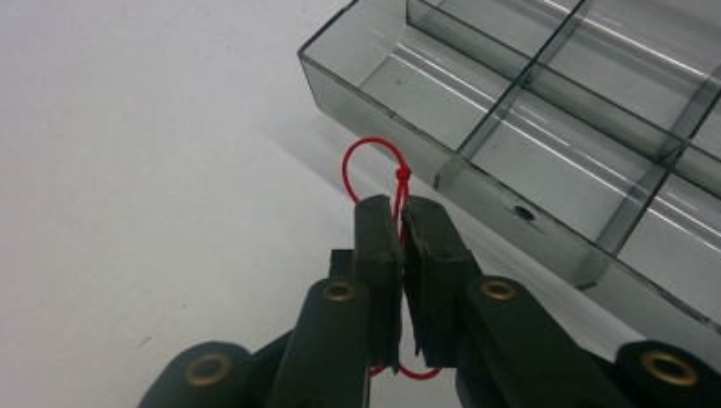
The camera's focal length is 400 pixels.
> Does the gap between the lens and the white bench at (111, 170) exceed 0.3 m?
no
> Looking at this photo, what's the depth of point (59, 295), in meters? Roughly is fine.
around 0.16 m
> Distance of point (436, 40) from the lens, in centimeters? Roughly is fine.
around 18 cm
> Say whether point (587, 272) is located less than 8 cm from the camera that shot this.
no
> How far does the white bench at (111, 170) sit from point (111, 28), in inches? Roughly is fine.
around 3 in
